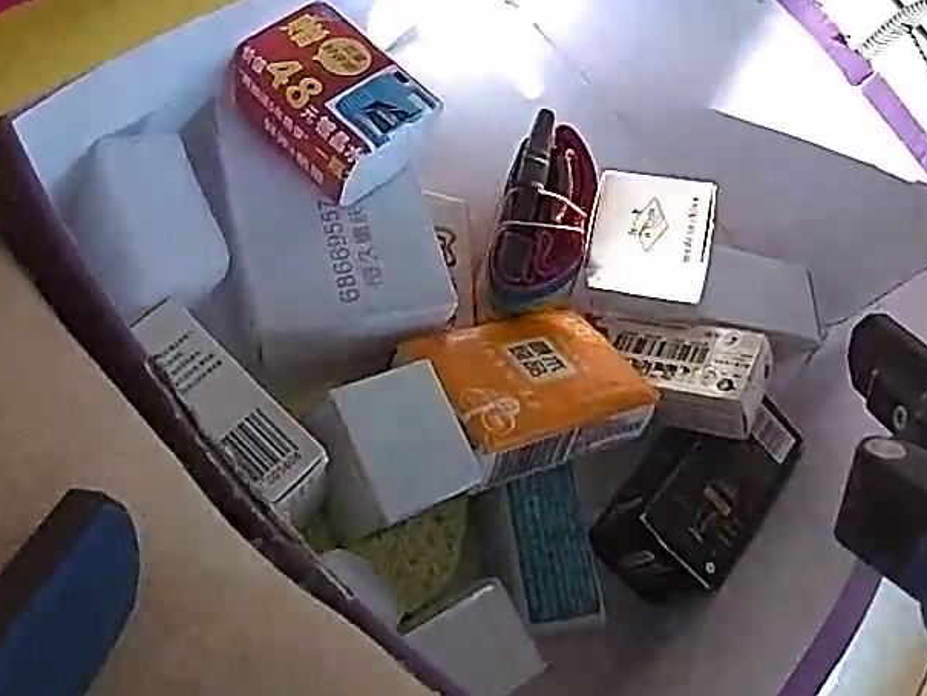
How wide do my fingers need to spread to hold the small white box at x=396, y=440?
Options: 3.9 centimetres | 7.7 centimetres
3.9 centimetres
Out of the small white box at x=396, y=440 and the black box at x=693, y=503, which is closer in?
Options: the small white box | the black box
the small white box
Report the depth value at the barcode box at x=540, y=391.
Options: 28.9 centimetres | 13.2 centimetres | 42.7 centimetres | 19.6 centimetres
28.9 centimetres
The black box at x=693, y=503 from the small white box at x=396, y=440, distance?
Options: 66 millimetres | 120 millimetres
120 millimetres
